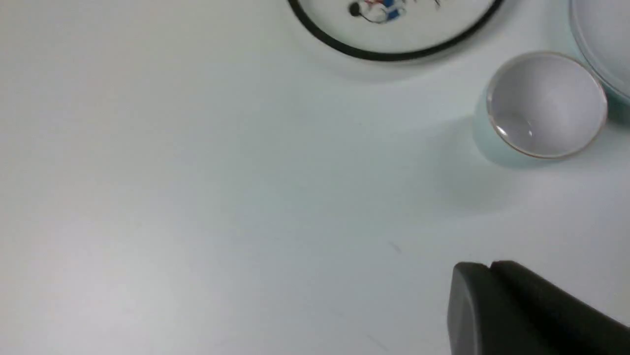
The camera's distance to the surface at (264, 94) comes out to 0.373m.
From the viewpoint of this photo, the surface at (557, 121) is 0.314m away.
From the viewpoint of this photo, the surface at (135, 238) is 0.352m away.
